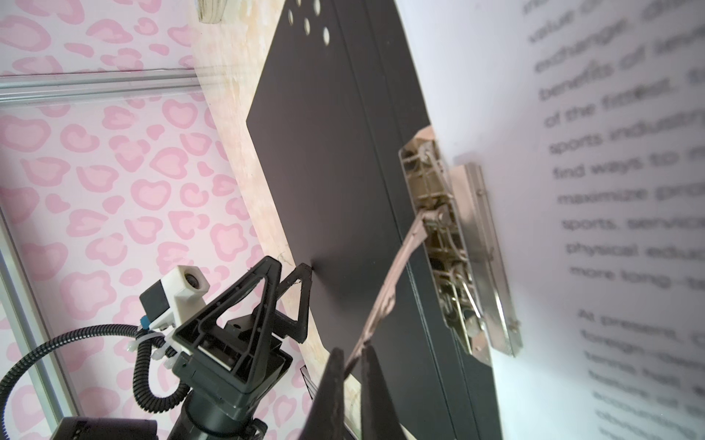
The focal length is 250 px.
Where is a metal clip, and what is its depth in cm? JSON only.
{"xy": [461, 245], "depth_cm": 10.2}
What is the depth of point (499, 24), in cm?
6.8
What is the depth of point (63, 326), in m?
0.46
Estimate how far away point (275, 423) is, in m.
0.59
